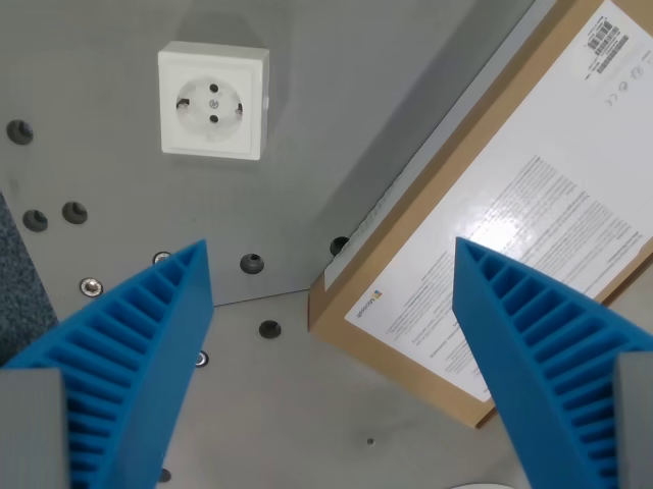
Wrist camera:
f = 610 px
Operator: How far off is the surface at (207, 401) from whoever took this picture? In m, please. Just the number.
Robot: 0.529
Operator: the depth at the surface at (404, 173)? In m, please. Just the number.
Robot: 0.436
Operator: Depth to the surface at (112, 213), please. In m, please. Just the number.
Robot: 0.455
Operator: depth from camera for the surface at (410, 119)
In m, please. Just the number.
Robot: 0.429
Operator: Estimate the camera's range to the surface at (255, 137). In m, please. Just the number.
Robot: 0.385
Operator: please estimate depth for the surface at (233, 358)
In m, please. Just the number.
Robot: 0.510
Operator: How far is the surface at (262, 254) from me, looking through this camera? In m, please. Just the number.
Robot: 0.471
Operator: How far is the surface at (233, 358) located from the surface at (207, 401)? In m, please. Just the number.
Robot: 0.051
